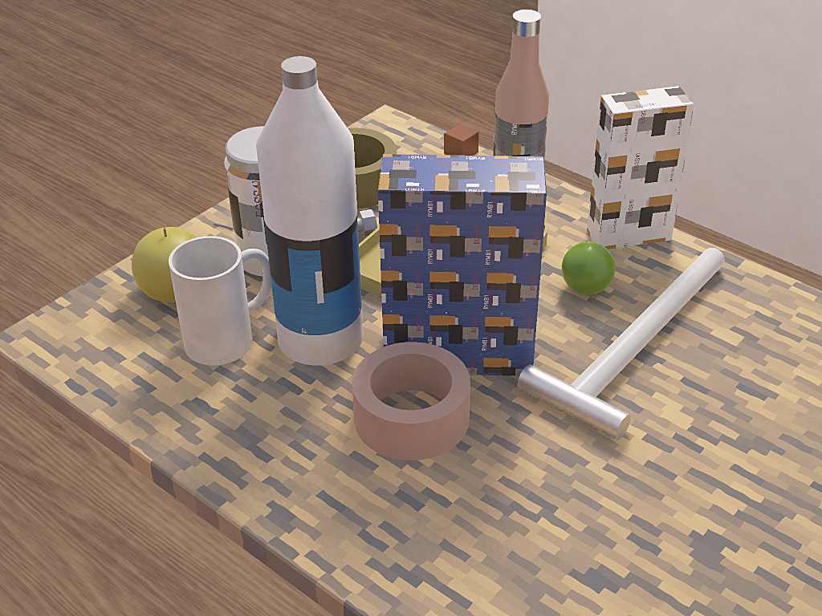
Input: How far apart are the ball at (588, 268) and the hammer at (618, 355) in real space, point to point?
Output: 115mm
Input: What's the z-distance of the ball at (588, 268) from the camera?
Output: 1210mm
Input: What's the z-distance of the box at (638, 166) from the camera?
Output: 1245mm
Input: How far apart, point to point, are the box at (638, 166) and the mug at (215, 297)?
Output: 471mm
